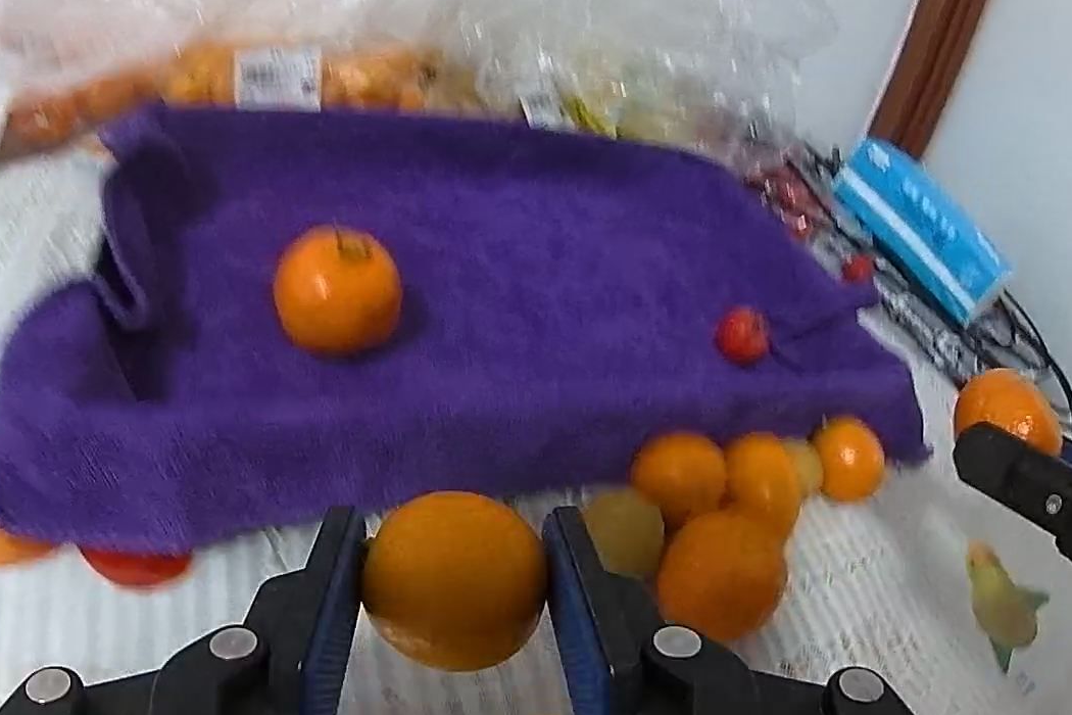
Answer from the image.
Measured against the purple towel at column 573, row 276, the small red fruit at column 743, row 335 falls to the right in the image.
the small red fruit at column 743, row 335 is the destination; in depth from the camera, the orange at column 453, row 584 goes farther
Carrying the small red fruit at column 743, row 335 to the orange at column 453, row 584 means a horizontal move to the left in the frame.
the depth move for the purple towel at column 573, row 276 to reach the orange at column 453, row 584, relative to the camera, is closer
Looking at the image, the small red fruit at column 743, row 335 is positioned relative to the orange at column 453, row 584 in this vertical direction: up.
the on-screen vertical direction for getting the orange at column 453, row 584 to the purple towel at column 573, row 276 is up
